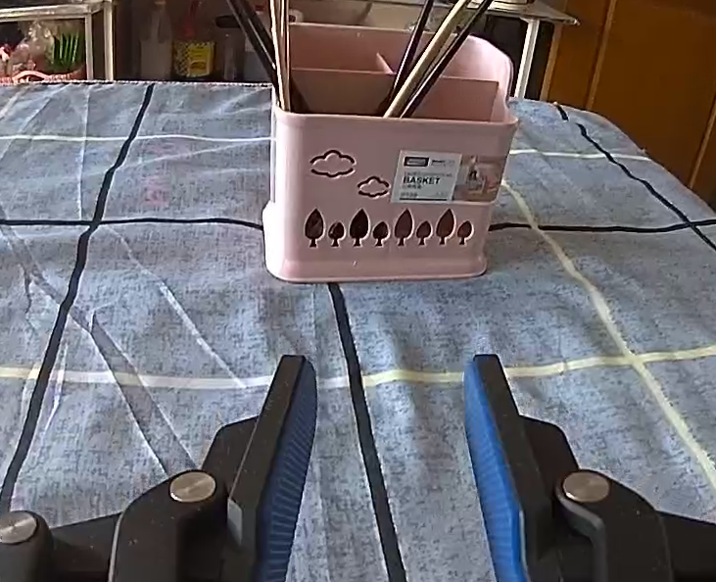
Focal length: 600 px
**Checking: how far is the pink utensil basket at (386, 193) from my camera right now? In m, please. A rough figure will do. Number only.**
0.36

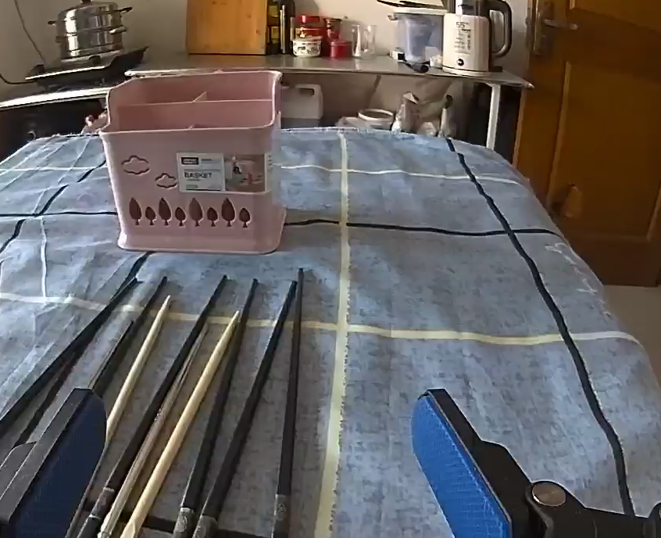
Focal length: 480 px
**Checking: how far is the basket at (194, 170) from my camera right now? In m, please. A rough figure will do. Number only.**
0.37

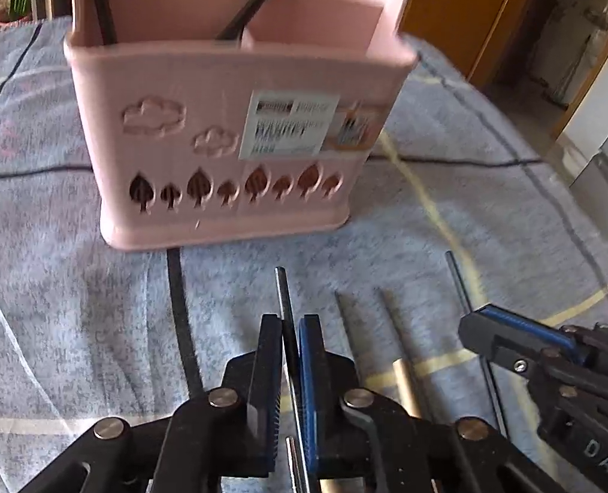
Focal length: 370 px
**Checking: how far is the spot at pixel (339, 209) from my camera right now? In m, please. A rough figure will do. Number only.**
0.21

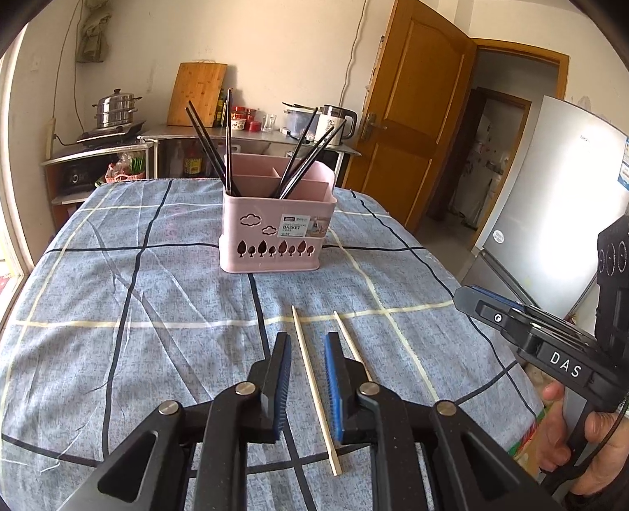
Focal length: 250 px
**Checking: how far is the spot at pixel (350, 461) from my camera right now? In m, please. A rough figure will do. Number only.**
0.16

